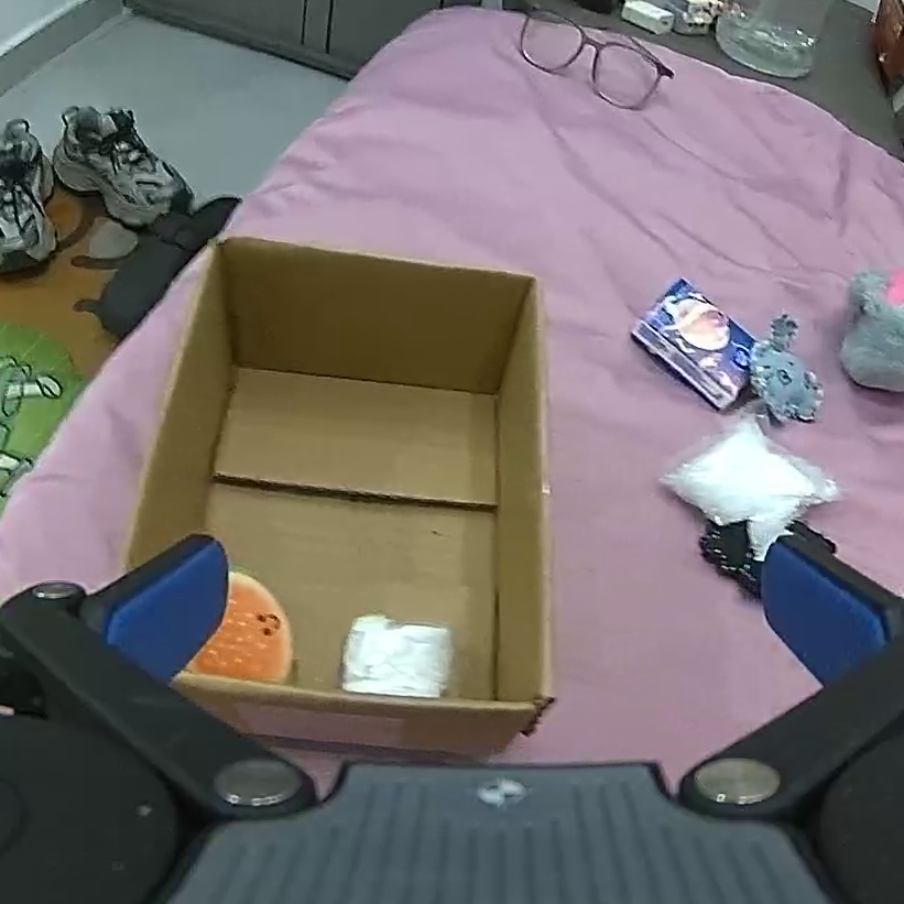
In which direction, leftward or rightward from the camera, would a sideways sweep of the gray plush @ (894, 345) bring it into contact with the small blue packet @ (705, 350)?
leftward

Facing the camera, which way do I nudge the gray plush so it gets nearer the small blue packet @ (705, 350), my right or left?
right

